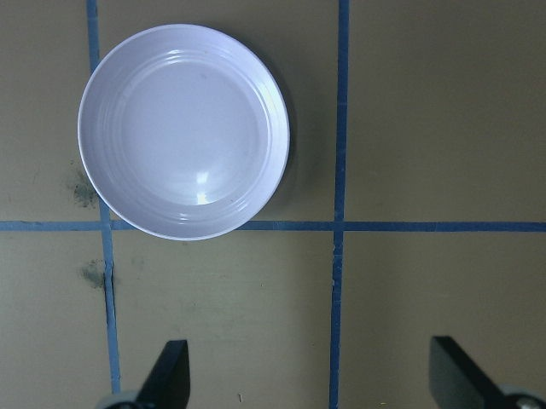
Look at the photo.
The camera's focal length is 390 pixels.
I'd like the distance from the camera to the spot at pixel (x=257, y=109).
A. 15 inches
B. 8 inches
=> A. 15 inches
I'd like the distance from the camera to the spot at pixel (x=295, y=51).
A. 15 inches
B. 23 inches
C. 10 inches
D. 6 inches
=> A. 15 inches
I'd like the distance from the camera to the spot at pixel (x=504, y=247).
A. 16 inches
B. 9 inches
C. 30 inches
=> A. 16 inches
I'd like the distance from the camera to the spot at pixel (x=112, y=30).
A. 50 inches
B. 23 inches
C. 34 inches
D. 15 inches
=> D. 15 inches
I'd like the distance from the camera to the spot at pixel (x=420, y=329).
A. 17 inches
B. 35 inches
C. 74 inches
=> A. 17 inches
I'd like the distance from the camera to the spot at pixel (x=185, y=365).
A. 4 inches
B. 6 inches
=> B. 6 inches
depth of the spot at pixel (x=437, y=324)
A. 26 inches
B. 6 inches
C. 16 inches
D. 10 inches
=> C. 16 inches
